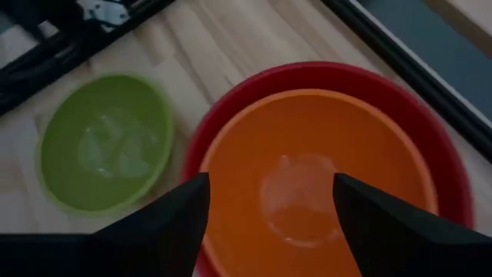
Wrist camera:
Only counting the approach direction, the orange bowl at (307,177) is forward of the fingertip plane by 0.178 m.
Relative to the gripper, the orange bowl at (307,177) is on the right.
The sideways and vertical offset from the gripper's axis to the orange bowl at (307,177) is 0.065 m to the right and 0.097 m down.
